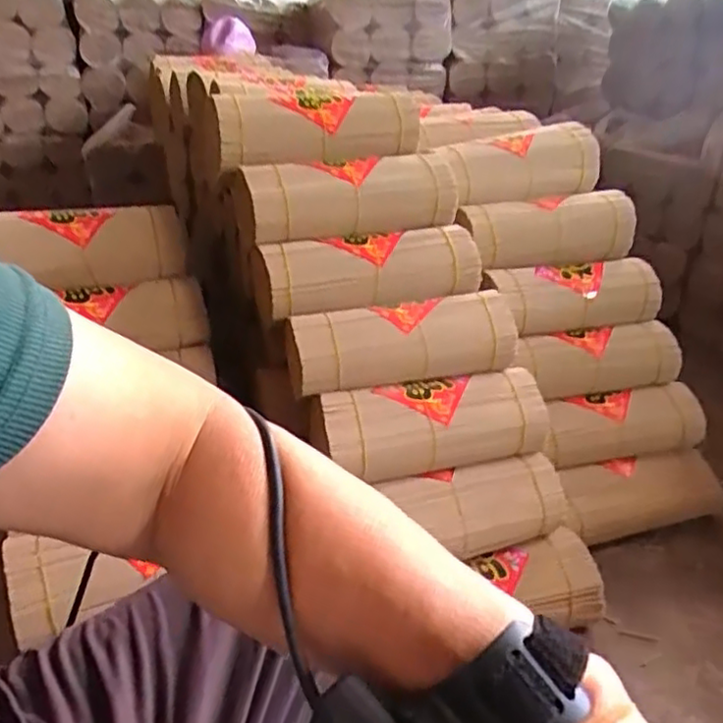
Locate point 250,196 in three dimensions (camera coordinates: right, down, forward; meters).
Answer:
(-0.157, -0.234, 0.936)

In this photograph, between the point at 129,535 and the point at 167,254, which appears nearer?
the point at 129,535

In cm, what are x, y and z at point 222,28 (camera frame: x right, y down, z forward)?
(-44.5, -106.5, 211.1)

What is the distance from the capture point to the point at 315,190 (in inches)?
40.32

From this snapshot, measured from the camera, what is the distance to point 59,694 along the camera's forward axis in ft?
1.201

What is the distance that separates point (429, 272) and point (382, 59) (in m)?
1.337

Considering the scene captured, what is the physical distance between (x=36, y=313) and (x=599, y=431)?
103.2 cm

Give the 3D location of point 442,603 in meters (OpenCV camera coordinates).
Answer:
(0.030, 0.090, 0.244)

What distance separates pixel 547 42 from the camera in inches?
90.07

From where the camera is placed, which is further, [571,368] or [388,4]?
[388,4]

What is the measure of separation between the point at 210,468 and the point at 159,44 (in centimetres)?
222.7

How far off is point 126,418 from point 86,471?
0.023 m

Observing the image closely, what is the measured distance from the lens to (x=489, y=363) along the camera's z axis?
95.4cm

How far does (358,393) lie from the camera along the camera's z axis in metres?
0.905

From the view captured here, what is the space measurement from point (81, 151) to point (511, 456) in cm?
190.8

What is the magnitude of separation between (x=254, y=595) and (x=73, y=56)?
239.7 centimetres

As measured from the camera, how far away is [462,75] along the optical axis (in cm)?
211.3

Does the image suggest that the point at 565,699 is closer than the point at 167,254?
Yes

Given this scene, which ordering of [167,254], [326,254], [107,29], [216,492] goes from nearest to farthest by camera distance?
[216,492] → [326,254] → [167,254] → [107,29]

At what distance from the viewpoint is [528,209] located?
44.36 inches

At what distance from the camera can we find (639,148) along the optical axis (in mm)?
1784

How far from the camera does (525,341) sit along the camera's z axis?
3.614ft

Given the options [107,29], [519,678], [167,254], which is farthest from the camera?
[107,29]
